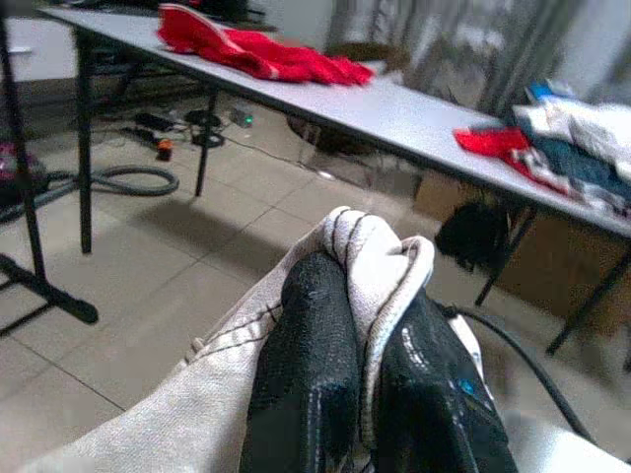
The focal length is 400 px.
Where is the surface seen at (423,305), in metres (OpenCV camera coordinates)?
(0.019, 0.012, 0.070)

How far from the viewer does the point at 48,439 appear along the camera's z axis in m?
0.789

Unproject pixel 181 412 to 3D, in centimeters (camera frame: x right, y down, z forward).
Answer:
(-3.1, 3.9, 8.9)

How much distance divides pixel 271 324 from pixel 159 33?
917 millimetres

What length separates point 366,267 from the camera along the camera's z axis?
0.076 m

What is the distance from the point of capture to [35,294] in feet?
3.384

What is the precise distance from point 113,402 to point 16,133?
0.611 metres

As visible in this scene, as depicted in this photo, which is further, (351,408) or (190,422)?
(190,422)

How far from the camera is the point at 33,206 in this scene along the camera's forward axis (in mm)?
920

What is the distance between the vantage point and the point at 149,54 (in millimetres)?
828

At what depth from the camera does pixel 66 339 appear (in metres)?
0.961

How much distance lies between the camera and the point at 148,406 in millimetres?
94

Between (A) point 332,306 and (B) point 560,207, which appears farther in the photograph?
(B) point 560,207

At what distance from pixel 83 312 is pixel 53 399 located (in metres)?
0.224

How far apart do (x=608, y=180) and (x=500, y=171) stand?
0.638 ft

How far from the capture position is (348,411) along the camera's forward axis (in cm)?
5.5

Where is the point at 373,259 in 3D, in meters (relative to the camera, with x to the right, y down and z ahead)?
(0.011, 0.004, 0.079)

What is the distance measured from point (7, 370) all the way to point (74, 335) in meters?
0.140

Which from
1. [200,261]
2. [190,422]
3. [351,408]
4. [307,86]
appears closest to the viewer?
[351,408]

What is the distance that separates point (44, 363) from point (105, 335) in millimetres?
133

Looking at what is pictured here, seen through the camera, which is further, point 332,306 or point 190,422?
point 190,422

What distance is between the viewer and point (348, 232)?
8.5 centimetres

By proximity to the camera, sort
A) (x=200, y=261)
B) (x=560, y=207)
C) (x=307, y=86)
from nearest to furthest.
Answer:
(x=560, y=207) → (x=307, y=86) → (x=200, y=261)
